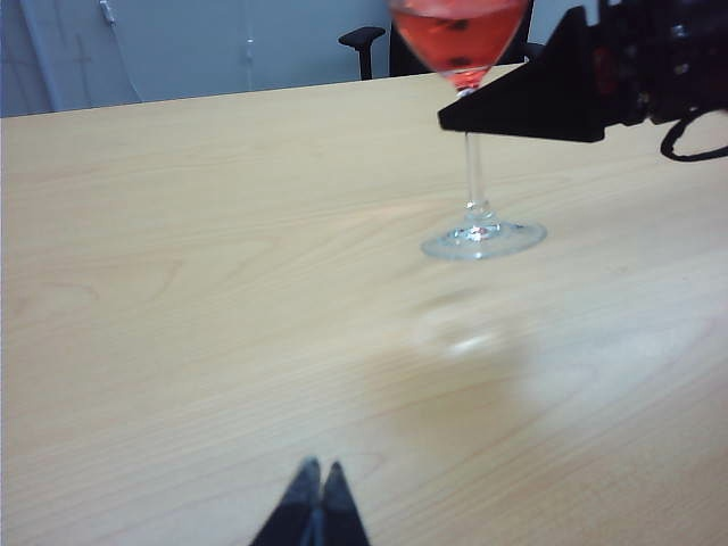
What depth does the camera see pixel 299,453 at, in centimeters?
About 24.4 centimeters
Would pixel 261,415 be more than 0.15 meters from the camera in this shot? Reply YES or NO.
YES
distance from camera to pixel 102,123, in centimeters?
About 58.1 centimeters
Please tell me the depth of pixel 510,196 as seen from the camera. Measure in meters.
About 0.467 meters
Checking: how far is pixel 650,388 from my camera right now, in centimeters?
About 28.4 centimeters
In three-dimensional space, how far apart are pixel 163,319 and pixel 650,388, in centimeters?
About 28.4 centimeters
